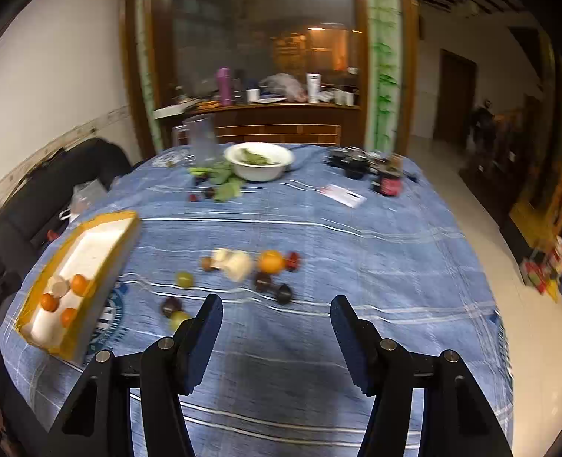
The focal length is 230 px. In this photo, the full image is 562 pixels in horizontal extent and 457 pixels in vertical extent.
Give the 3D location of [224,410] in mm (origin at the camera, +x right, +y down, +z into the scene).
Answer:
(-52, 170, 158)

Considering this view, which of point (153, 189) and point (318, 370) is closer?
point (318, 370)

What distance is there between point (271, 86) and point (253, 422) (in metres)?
1.357

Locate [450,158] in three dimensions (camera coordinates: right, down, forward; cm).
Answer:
(278.6, -118.9, 285.0)

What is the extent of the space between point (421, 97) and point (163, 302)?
4752mm

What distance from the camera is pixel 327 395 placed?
6.68 inches

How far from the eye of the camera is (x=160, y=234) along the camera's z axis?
14.55 inches

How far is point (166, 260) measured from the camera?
32.0cm

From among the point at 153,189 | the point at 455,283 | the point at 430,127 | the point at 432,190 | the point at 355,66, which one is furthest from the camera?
the point at 430,127

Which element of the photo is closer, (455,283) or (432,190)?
(455,283)

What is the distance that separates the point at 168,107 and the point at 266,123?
61.9cm

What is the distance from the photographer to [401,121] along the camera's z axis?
105.1 centimetres

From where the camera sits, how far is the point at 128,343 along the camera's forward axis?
0.206m

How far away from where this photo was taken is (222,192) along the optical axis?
47.1 centimetres

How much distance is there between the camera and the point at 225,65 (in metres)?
1.104

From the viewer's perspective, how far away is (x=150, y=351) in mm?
63

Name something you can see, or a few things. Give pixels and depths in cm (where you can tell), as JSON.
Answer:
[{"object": "orange", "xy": [270, 262], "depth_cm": 28.7}, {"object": "tray", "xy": [129, 221]}]

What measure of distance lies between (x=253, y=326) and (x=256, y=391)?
0.076 metres
